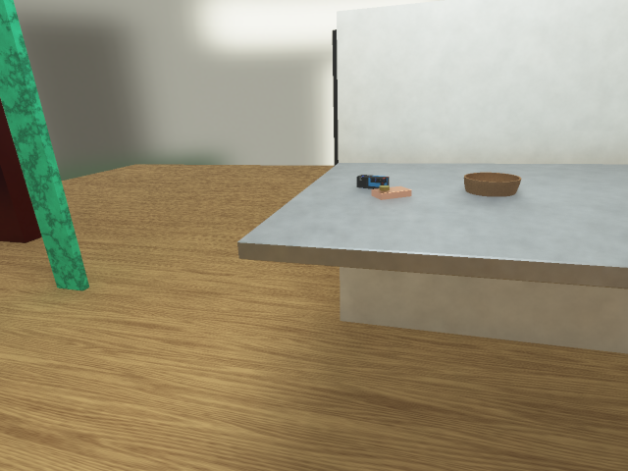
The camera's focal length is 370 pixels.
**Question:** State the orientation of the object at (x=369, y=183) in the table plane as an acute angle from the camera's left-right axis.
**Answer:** 35 degrees

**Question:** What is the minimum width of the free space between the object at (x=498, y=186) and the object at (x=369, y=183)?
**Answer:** 16 centimetres

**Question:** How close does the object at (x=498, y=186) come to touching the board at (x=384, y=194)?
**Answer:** 12 centimetres

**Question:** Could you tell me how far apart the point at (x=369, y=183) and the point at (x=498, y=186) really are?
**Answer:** 27 centimetres

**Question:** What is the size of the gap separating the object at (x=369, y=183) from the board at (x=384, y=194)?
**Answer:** 3 centimetres

